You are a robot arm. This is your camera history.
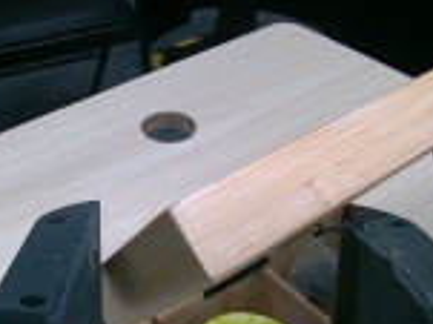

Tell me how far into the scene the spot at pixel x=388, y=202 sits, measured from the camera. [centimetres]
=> 50.1 cm
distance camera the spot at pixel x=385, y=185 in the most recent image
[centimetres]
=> 51.6 cm
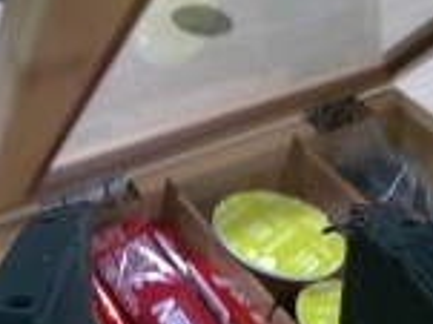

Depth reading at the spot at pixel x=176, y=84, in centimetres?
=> 21.4 cm
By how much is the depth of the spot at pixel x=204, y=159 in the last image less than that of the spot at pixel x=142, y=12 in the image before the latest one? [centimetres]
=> 98.1 cm
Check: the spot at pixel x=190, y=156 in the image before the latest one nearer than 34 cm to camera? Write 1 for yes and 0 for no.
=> 0
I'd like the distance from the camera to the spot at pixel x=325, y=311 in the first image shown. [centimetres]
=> 32.9 cm
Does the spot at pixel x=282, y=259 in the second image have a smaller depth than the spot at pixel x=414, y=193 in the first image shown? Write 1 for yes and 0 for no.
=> 1
